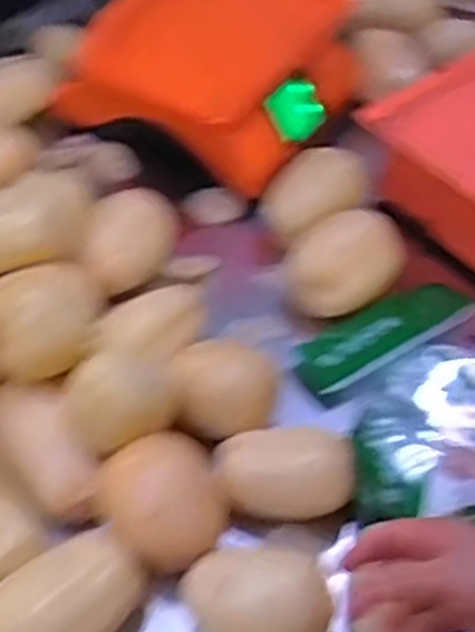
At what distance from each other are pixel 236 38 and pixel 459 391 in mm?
595

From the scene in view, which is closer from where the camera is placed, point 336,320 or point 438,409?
point 438,409

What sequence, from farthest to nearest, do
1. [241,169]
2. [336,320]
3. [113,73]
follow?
1. [113,73]
2. [241,169]
3. [336,320]

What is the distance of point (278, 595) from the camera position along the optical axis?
0.548m

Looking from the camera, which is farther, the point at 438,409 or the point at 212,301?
the point at 212,301

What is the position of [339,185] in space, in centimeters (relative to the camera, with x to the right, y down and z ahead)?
(11.2, -14.0, 88.6)

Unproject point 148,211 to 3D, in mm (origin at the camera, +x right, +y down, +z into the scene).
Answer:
(-88, -104, 847)

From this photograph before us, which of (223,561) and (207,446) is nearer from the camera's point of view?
(223,561)

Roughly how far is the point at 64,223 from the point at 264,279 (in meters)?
0.217

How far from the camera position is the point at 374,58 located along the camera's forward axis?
1.054m

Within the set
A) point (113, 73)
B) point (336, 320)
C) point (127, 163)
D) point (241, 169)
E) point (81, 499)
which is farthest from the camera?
point (113, 73)

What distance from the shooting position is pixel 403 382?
0.733 m

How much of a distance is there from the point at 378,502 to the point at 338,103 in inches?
25.05

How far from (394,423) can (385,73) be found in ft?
1.806

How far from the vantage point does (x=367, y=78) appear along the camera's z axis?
42.22 inches

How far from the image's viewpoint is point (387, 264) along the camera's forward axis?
809 millimetres

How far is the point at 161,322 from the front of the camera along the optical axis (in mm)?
749

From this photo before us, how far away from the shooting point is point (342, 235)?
2.648 ft

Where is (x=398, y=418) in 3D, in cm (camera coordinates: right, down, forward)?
(14.4, 9.2, 70.3)

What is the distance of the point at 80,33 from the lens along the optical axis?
115.2cm

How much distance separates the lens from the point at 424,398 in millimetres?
719

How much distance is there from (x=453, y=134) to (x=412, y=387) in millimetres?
383

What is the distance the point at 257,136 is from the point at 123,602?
52.8 cm
